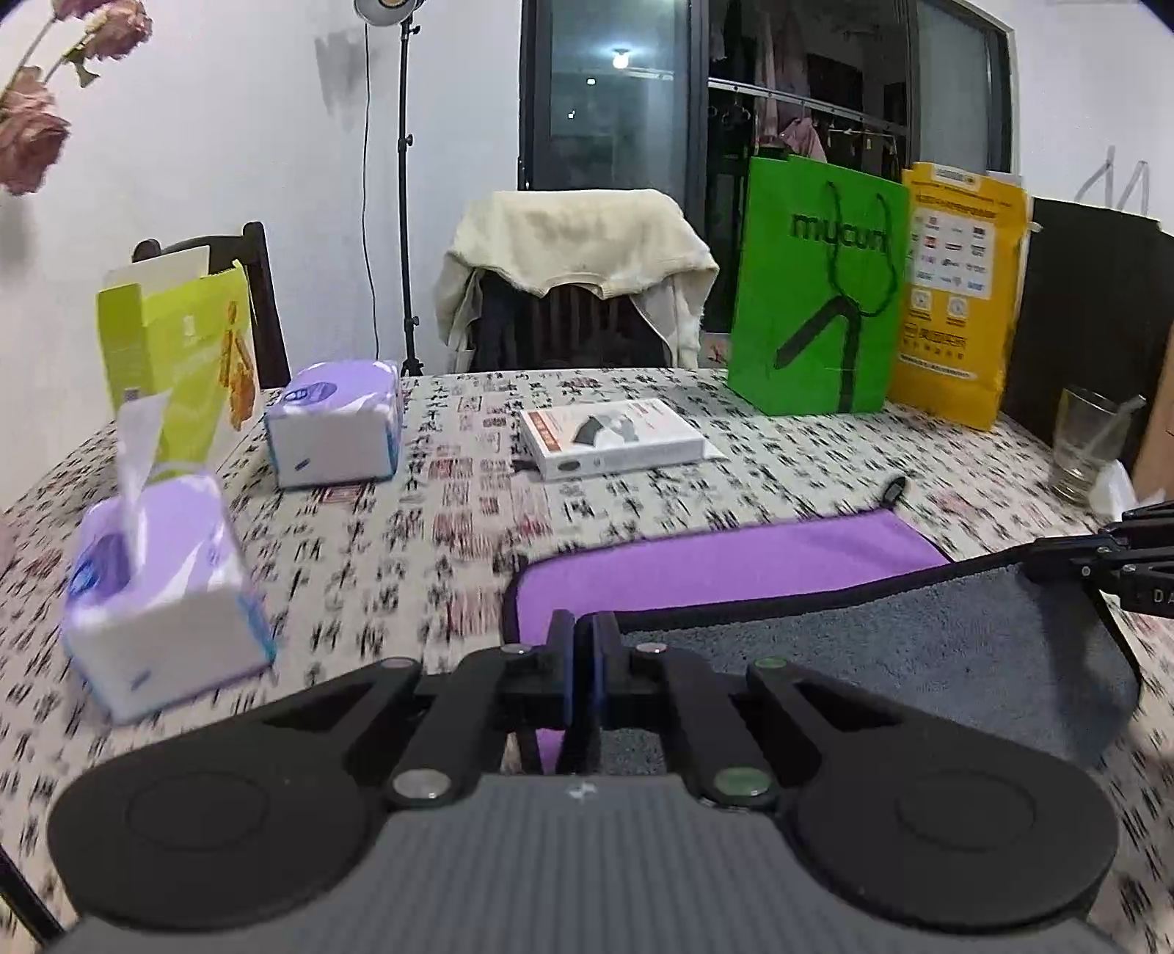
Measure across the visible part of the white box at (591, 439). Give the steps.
True span ~ 13.6 cm
Edges: (529, 445), (696, 429)
Apparent span = sqrt((696 - 529)**2 + (445 - 429)**2) = 168 px
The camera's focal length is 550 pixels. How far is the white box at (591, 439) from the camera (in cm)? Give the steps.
Distance = focal length * true span / apparent span = 550 * 13.6 / 168 = 44.5 cm
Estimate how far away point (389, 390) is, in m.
0.41
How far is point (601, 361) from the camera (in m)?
1.40
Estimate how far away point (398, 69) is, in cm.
121.7
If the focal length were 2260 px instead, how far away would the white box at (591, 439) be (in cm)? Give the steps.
Distance = focal length * true span / apparent span = 2260 * 13.6 / 168 = 183.0 cm
